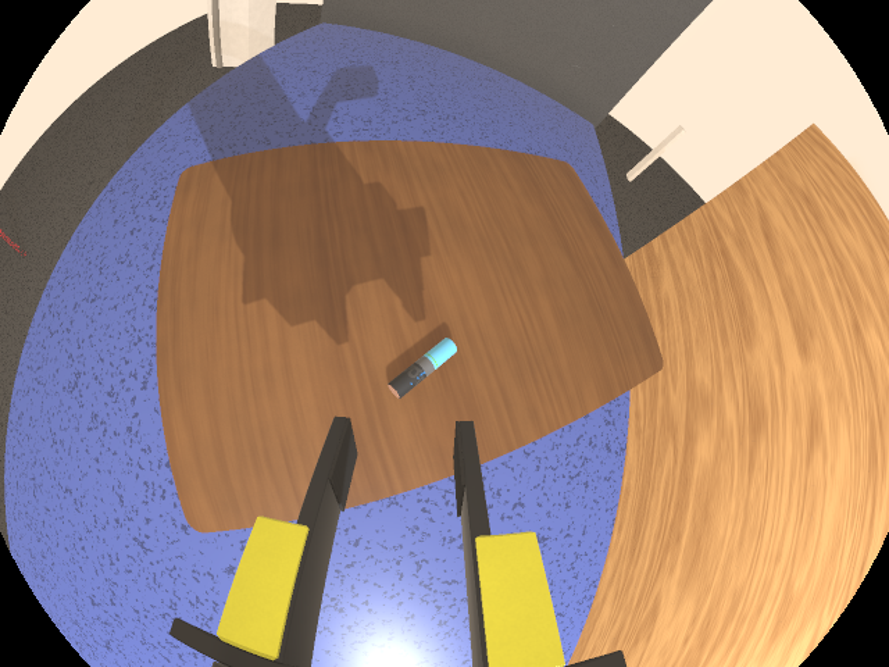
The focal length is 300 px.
Query: Which of the spot at (124, 385) and the spot at (385, 456) is closer to the fingertips?
Result: spot at (385, 456)
Query: Which of the spot at (306, 75) and the battery is closer to the fingertips?
Result: battery
